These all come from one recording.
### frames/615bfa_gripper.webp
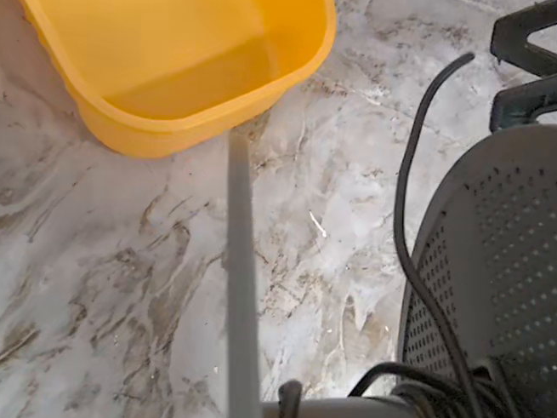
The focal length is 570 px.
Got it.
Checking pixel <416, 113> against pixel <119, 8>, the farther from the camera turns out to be pixel <416, 113>.
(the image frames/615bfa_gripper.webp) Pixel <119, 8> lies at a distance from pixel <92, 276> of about 6 in.
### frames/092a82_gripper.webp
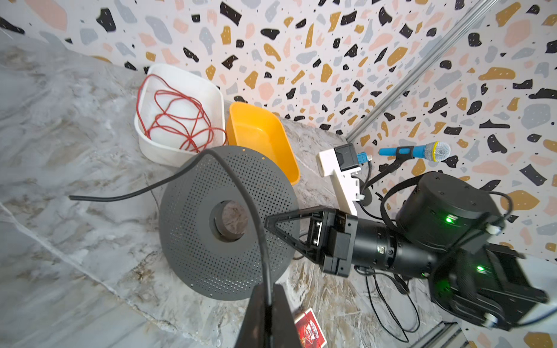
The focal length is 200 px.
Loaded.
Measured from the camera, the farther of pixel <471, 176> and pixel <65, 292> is pixel <471, 176>.
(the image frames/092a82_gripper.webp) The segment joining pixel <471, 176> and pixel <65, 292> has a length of 38 in.
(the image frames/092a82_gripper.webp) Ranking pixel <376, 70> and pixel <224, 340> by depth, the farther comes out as pixel <376, 70>.
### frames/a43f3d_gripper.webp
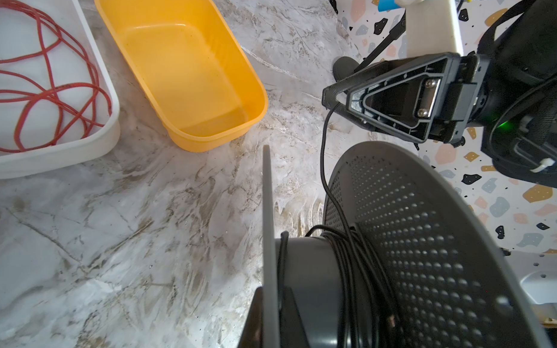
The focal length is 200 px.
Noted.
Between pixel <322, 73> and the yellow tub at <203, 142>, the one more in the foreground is the yellow tub at <203, 142>.
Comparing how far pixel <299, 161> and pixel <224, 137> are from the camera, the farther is pixel <299, 161>.
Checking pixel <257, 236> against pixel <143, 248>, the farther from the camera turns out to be pixel <257, 236>.
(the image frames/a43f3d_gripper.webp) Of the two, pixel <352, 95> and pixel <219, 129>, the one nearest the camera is pixel <352, 95>.
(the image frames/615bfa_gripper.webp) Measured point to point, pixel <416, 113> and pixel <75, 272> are 10 in apart.
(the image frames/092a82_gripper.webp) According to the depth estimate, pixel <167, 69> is 18 in from the camera.
